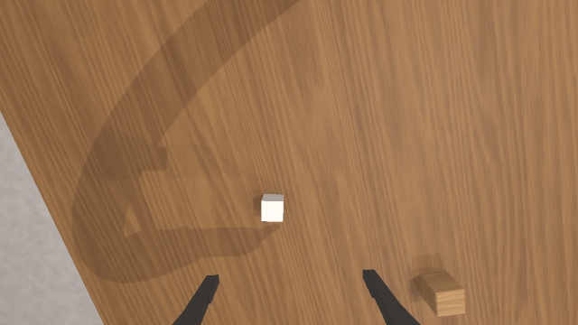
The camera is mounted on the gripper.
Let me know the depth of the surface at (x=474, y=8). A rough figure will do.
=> 25 centimetres
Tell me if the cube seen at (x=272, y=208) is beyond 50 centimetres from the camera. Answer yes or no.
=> no
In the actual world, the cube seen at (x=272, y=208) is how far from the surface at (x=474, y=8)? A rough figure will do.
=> 31 centimetres
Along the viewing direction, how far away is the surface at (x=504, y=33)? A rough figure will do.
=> 25 centimetres
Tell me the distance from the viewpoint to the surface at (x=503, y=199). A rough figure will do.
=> 29 centimetres
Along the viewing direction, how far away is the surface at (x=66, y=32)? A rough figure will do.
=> 26 centimetres
